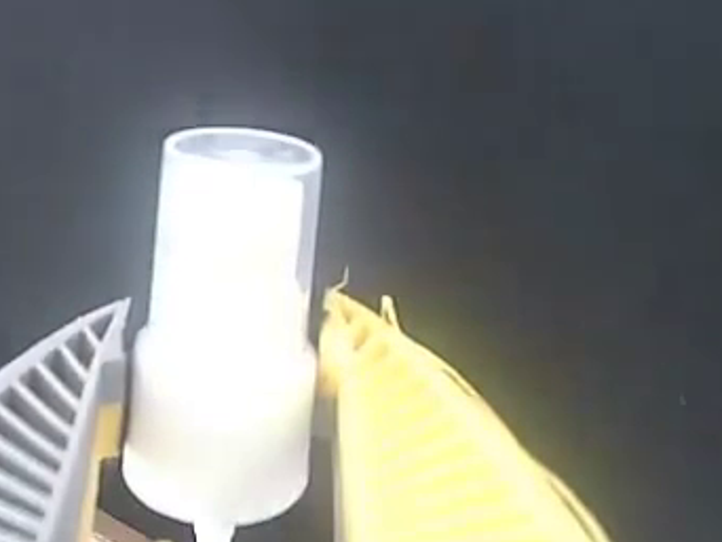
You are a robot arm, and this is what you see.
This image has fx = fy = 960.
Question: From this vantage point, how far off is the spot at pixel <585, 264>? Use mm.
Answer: 341

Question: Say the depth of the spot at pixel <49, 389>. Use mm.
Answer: 111

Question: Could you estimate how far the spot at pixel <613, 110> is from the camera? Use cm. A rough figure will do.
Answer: 35

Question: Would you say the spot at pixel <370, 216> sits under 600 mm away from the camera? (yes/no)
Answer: yes

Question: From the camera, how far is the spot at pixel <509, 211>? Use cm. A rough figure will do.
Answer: 35

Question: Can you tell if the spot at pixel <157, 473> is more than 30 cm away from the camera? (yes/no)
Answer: no

